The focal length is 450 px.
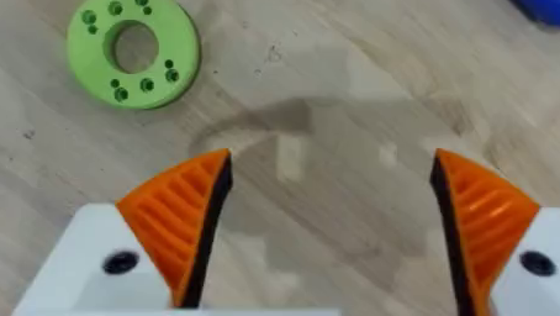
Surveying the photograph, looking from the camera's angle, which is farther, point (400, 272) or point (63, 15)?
point (400, 272)

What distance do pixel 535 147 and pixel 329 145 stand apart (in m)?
0.177

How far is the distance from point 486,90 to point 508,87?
0.065ft

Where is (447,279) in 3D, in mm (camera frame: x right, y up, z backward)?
(142, -103, -378)

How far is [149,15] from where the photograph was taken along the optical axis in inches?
13.17

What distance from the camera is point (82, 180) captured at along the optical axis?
361 millimetres

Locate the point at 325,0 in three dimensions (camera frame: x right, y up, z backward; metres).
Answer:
(0.036, 0.124, -0.349)

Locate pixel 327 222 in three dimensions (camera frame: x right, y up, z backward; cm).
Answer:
(3.9, -5.3, -37.0)

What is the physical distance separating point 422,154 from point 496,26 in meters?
0.123

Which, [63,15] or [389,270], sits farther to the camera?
[389,270]

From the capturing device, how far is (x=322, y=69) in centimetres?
35.5

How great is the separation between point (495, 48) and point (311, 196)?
0.195 metres

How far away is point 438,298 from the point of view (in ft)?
1.246

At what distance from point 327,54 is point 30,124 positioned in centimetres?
23.2

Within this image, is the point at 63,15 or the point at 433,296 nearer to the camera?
the point at 63,15

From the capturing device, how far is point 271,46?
0.352 meters

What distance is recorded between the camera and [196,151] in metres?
0.360

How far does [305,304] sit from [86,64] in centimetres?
25.0

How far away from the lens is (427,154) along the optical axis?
36.6 centimetres

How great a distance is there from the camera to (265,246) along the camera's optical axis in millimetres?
371

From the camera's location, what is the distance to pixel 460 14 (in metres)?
0.353
